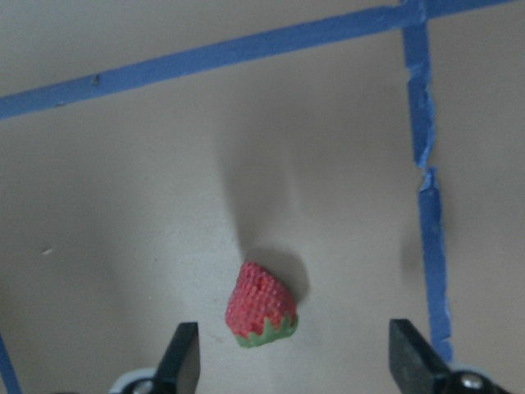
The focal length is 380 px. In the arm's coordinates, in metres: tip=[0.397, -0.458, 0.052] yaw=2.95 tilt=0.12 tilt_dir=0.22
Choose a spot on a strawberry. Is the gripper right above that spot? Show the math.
Strawberry: at (261, 312)
Where the gripper would land: (296, 287)
Offset right in the picture ≈ -0.017 m
Offset up in the picture ≈ -0.005 m
Picture right, in the arm's axes = (cos(yaw), sin(yaw)) = (cos(2.95), sin(2.95)) = (-0.982, 0.190)
Picture up, in the arm's axes = (-sin(yaw), cos(yaw)) = (-0.190, -0.982)
Move = offset right × picture right + offset up × picture up = -0.017 × (-0.982, 0.190) + (-0.005) × (-0.190, -0.982) = (0.018, 0.002) m
New position = tip + move = (0.397, -0.458) + (0.018, 0.002) = (0.415, -0.456) m
Distance to move = √(0.018² + 0.002²) = 0.018 m
Lined up (within 0.02 m)? 0.018 < 0.02, so yes
